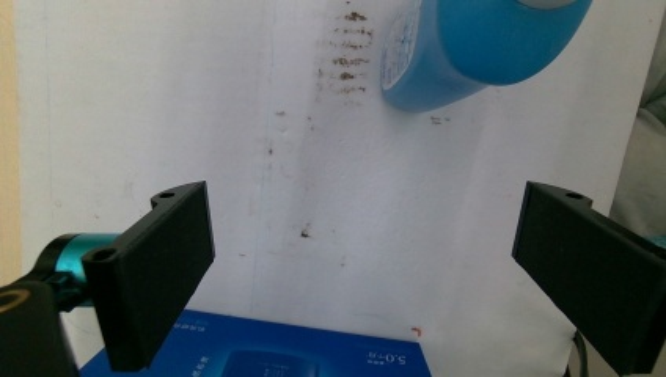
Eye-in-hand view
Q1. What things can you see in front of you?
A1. I can see a blue bottle, a dark blue printed package, and the two black jaws of my gripper over a marked white surface.

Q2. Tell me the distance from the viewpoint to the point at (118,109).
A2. 276 mm

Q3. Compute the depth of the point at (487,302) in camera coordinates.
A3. 304 mm

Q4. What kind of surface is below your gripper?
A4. It is a flat white surface with dark specks and smudges on it.

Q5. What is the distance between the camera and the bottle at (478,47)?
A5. 115 mm

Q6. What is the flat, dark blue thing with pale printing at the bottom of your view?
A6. It looks like a printed box or package, only partly in view.

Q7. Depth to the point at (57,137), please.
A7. 279 mm

